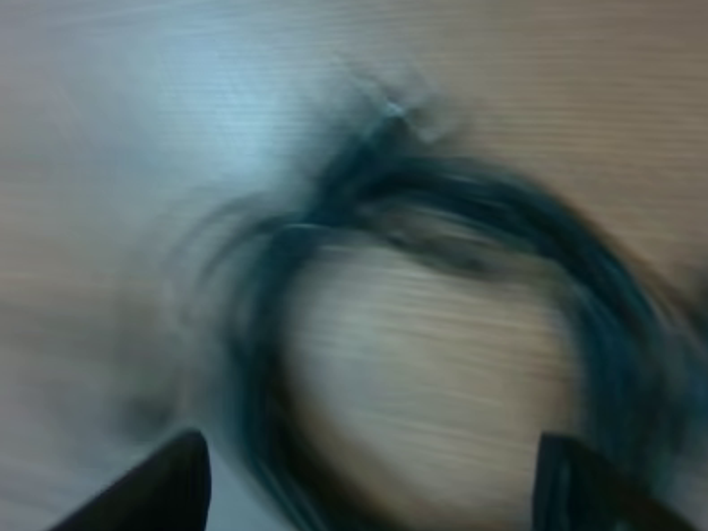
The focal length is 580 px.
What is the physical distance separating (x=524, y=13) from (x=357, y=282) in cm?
8.9

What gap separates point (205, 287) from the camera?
19.8 cm

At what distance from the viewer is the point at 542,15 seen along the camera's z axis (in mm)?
149

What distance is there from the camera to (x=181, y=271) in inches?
7.93

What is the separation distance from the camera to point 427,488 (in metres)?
0.17

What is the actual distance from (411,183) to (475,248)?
26mm

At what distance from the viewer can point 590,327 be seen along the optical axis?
5.93 inches

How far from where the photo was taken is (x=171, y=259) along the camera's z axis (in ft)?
0.67

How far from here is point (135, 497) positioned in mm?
71

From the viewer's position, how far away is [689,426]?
143 millimetres

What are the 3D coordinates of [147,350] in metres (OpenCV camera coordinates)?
(-0.072, 0.030, 0.210)

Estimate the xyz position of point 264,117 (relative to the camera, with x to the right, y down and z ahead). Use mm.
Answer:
(-28, -47, 184)

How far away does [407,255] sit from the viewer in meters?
0.17

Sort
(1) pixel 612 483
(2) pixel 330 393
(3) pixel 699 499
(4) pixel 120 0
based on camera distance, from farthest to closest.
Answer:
(4) pixel 120 0 → (2) pixel 330 393 → (3) pixel 699 499 → (1) pixel 612 483

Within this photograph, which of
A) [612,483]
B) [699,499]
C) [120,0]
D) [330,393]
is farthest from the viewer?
[120,0]

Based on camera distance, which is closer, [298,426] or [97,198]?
[298,426]

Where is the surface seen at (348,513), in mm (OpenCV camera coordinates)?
(-1, 77, 183)

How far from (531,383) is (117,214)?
0.15m

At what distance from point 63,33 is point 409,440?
189mm

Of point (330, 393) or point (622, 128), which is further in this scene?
point (330, 393)

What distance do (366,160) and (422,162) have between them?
17 millimetres

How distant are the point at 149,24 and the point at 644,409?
0.640 ft

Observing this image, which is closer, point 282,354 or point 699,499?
point 699,499
